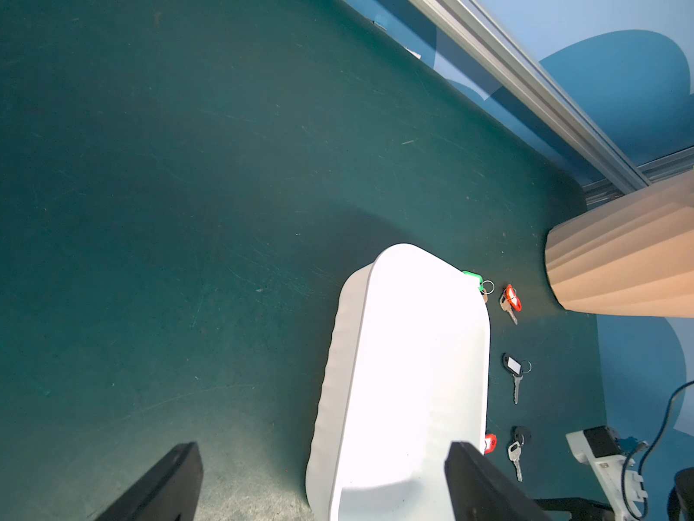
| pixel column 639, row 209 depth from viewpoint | 0.448 metres |
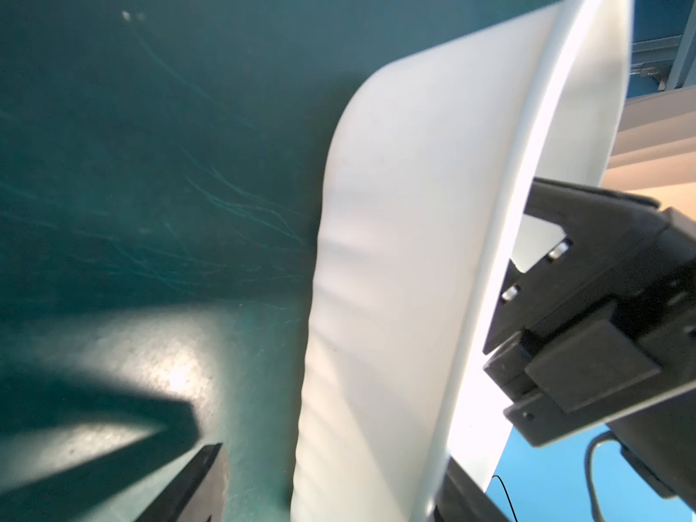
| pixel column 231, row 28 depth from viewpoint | 0.073 metres |
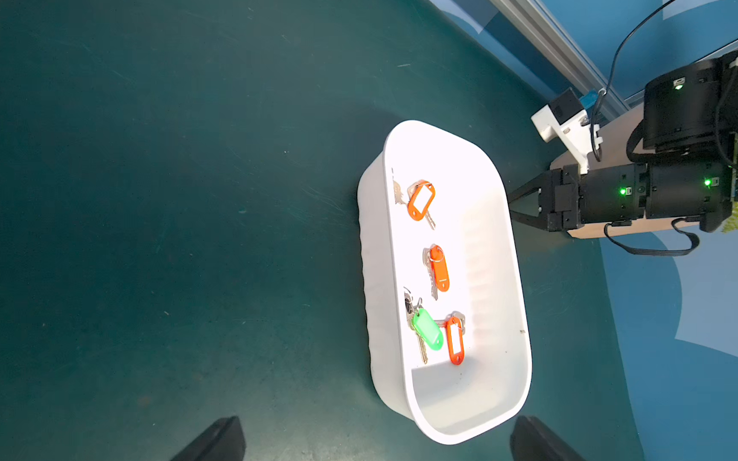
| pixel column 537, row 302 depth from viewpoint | 0.406 metres |
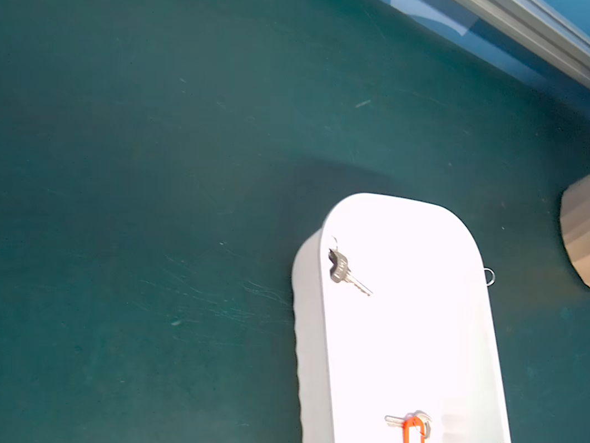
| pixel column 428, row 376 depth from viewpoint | 0.322 metres |
